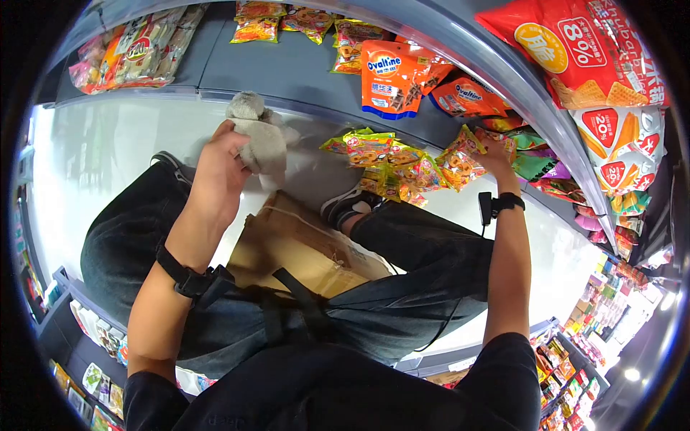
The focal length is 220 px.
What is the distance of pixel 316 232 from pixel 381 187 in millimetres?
230

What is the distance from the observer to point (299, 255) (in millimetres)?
442

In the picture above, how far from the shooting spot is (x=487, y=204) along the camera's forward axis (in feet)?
1.305

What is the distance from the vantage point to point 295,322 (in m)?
0.373

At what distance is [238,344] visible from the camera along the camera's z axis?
0.298 m

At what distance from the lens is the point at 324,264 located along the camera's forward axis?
46.1cm

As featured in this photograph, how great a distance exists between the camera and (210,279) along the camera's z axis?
0.762 feet

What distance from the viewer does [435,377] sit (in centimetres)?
101.7

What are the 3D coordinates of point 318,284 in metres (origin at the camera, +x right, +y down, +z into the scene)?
(-0.074, 0.153, 0.473)

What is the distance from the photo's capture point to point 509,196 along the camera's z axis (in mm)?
351

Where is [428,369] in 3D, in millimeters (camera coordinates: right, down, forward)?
(469, 927, 1033)

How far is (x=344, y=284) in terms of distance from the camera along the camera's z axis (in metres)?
0.483

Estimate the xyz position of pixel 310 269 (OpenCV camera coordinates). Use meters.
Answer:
(-0.087, 0.113, 0.456)
